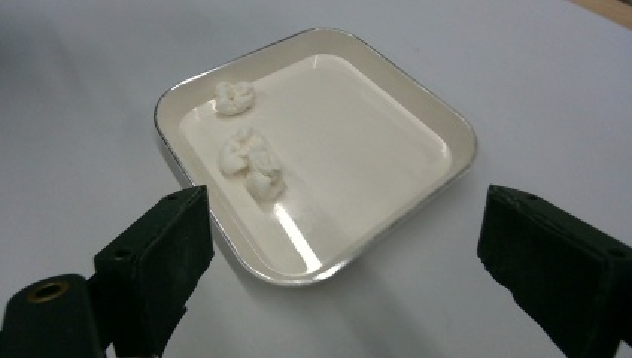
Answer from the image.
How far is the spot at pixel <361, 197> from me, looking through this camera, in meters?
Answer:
0.180 meters
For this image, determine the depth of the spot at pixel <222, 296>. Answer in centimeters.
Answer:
15.1 centimeters
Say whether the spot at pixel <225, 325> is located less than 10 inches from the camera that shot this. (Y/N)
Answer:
Y
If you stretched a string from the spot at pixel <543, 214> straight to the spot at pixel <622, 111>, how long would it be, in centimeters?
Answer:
22.9 centimeters
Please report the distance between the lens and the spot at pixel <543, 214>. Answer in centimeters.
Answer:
7.5 centimeters
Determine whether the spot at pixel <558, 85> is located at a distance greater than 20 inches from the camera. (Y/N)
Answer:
N
